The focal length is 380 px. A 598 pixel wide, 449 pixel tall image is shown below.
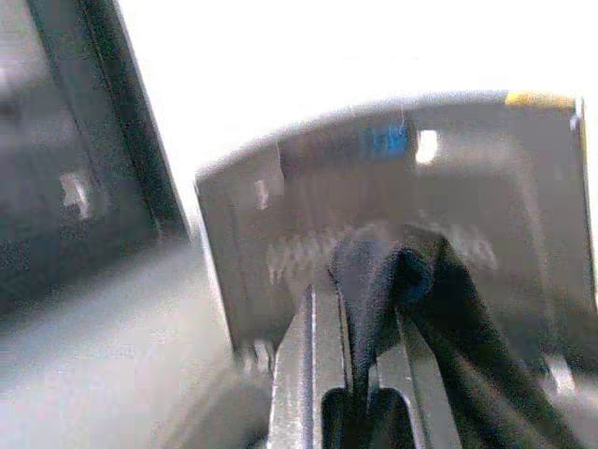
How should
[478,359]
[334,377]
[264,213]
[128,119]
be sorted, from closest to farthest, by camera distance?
[334,377], [478,359], [264,213], [128,119]

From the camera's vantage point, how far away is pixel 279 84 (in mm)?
533

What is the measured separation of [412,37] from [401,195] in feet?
0.594

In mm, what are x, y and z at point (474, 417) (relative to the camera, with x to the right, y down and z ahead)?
(37, 42, 78)

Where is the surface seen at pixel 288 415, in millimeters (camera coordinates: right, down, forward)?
(-2, 34, 64)

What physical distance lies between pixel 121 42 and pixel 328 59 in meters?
0.377

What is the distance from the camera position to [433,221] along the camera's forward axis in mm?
384

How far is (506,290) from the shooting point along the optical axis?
37.0 centimetres

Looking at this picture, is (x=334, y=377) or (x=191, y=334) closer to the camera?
(x=334, y=377)

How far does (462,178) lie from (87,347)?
50.5 cm

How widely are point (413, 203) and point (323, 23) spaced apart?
0.260 m

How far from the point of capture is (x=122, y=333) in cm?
54.7

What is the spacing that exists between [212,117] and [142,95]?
145 mm

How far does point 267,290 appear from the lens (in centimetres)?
50.2

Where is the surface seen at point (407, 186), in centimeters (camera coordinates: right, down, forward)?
(11.2, -3.3, 38.6)

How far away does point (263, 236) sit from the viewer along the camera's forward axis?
48.2cm

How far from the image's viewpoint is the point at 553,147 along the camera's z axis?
319mm

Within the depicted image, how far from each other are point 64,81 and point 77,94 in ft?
0.072

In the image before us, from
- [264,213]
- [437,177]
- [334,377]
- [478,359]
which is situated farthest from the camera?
[264,213]

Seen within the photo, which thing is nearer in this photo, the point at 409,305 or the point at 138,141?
the point at 409,305

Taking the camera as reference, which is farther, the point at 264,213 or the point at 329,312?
the point at 264,213

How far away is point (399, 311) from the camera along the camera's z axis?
3.27 inches

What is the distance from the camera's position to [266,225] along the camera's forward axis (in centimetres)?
47.7
